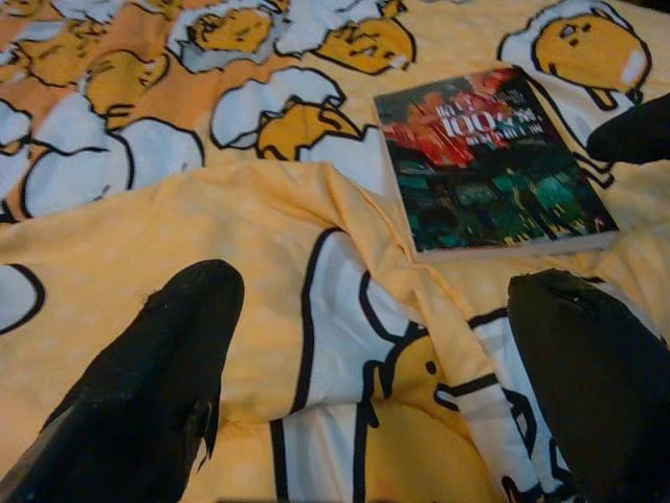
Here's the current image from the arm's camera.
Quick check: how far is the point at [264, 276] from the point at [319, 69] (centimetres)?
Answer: They're about 27.7 centimetres apart.
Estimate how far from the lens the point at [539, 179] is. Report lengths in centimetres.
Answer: Approximately 32.5 centimetres.
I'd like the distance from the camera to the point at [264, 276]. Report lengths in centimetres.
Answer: About 27.1 centimetres from the camera.
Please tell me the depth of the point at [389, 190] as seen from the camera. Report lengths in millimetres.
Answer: Around 343 millimetres.
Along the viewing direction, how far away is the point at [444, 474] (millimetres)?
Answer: Around 220 millimetres.
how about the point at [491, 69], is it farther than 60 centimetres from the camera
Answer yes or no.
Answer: no
